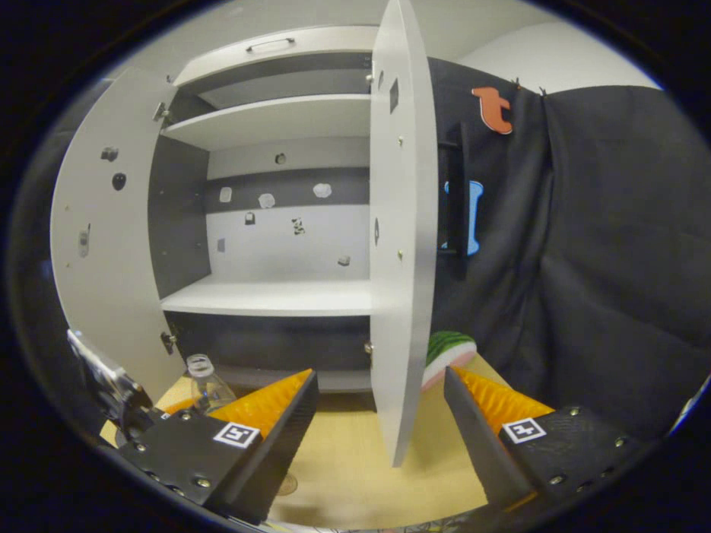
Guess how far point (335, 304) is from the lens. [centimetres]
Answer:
Its depth is about 43.5 cm.
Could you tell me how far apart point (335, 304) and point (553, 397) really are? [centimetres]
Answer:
Looks like 116.7 cm.
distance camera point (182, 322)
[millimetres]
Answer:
It's about 496 mm away.
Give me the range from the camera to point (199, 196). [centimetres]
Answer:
Around 58.8 cm.
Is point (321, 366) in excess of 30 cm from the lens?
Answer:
Yes
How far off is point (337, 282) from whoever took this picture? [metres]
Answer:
0.578 m or so.
